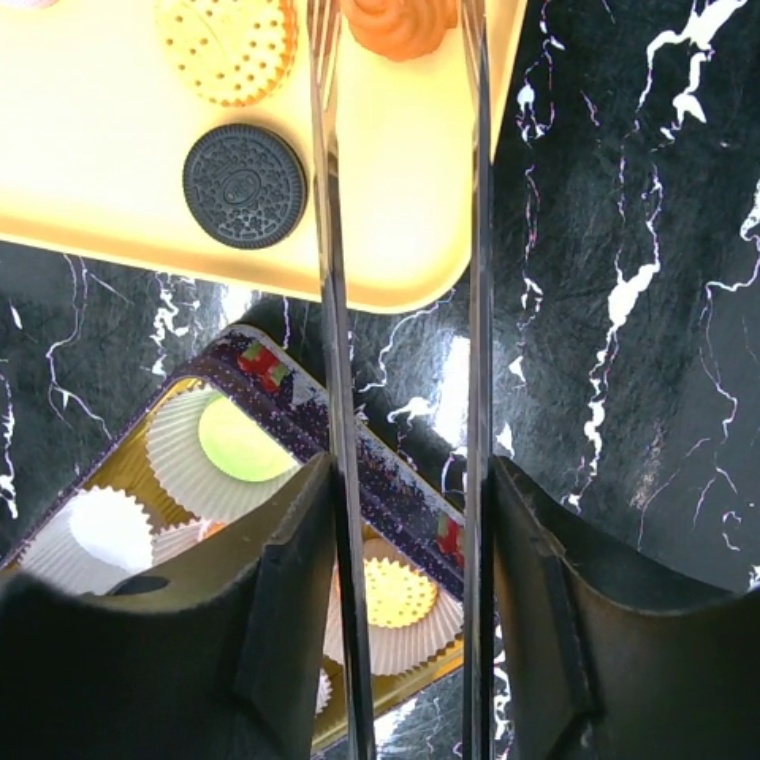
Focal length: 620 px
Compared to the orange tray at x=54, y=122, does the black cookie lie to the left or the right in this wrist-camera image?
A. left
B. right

B

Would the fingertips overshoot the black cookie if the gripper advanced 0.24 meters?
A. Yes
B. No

A

